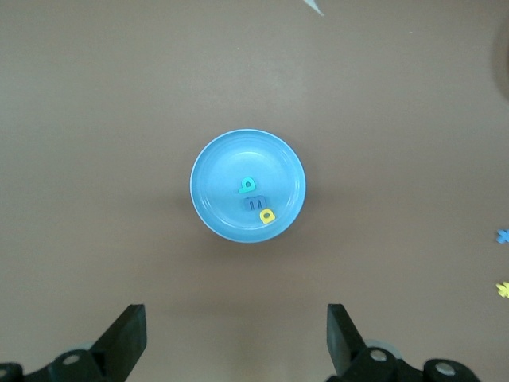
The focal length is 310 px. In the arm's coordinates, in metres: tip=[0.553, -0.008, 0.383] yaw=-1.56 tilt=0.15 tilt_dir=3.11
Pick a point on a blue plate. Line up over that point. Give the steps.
Blue plate: pixel (248, 178)
Going straight down, the gripper lands at: (252, 179)
Offset right in the image ≈ -0.007 m
Offset up in the image ≈ 0.001 m
Image right, in the arm's axes = (cos(yaw), sin(yaw)) = (cos(-1.56), sin(-1.56)) = (0.011, -1.000)
Image up, in the arm's axes = (-sin(yaw), cos(yaw)) = (1.000, 0.011)
Move = offset right × image right + offset up × image up = -0.007 × (0.011, -1.000) + 0.001 × (1.000, 0.011) = (0.001, 0.007) m
Target = tip + move = (0.553, -0.008) + (0.001, 0.007) = (0.554, -0.001) m
Length of the move = √(0.001² + 0.007²) = 0.007 m
Already lined up (within 0.02 m)? 0.007 < 0.02, so yes
